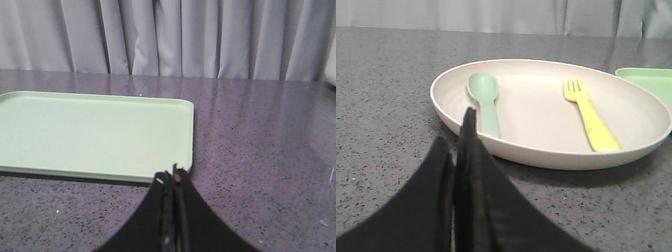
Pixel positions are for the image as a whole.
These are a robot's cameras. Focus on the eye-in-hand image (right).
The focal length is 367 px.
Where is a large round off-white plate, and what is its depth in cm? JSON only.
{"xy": [447, 103], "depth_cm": 37.5}
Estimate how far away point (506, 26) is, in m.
0.75
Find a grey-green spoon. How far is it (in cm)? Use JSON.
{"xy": [484, 100], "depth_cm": 38.3}
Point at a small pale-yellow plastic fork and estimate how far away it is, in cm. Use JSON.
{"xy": [590, 114], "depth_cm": 35.9}
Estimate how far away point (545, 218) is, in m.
0.07
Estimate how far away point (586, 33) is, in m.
0.76
